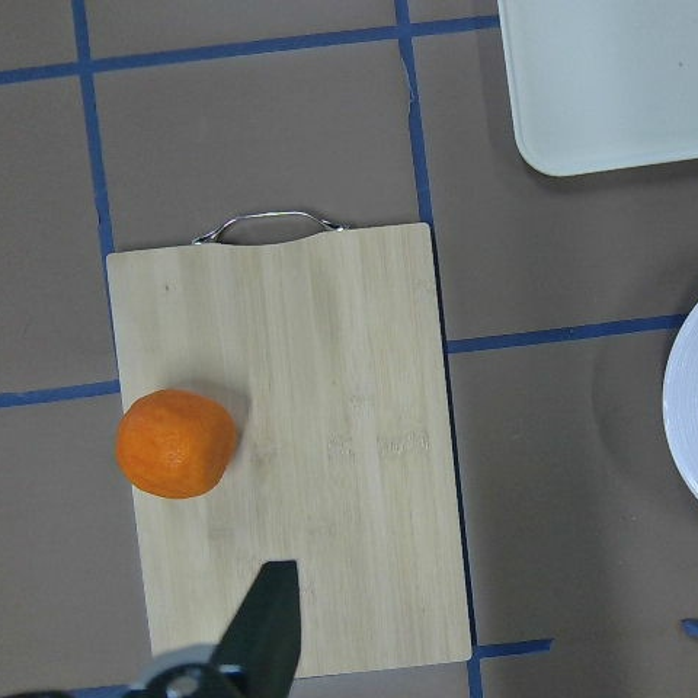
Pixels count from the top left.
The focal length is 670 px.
I'm curious how wide the orange is.
76 millimeters

What depth would a depth sensor at the camera report for the orange?
439 millimeters

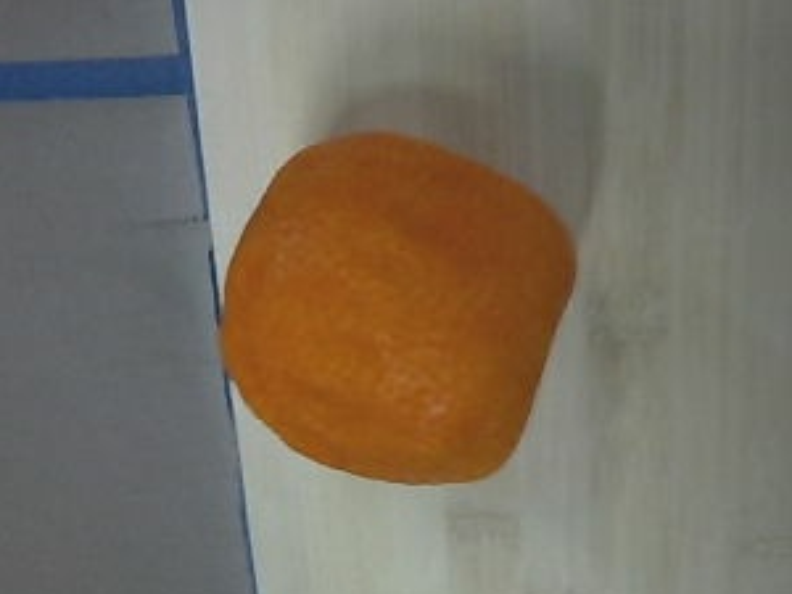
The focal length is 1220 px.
What depth would a depth sensor at the camera report for the orange?
231 millimeters

